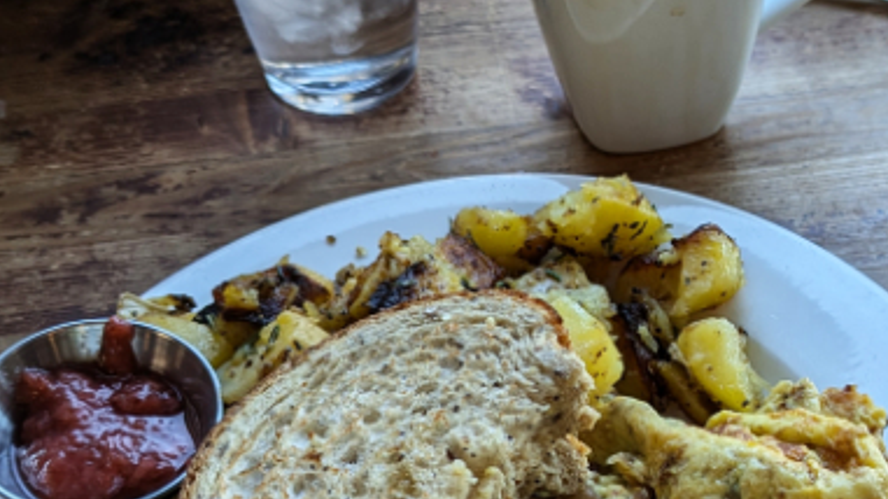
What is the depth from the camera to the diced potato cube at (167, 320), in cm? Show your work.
Edge pixels: (121, 295), (225, 350)
True size parallel to the image plane ≈ 3.3 cm
Apparent size = √((225 − 121)² + (350 − 295)²) = 118 px
Focal length ≈ 1500 px
Distance = focal length × true size ÷ apparent size = 1500 × 3.3 ÷ 118 = 41.9 cm
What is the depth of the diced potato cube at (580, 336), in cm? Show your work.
Edge pixels: (552, 290), (609, 392)
True size parallel to the image plane ≈ 3.2 cm
Apparent size = √((609 − 552)² + (392 − 290)²) = 117 px
Distance = focal length × true size ÷ apparent size = 1500 × 3.2 ÷ 117 = 41.0 cm
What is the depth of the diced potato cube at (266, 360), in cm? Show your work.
Edge pixels: (220, 388), (319, 319)
True size parallel to the image plane ≈ 3.3 cm
Apparent size = √((319 − 220)² + (388 − 319)²) = 121 px
Distance = focal length × true size ÷ apparent size = 1500 × 3.3 ÷ 121 = 40.9 cm
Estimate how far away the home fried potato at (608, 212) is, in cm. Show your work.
Edge pixels: (556, 244), (646, 197)
True size parallel to the image plane ≈ 3.0 cm
Apparent size = √((646 − 556)² + (244 − 197)²) = 102 px
Distance = focal length × true size ÷ apparent size = 1500 × 3.0 ÷ 102 = 44.1 cm
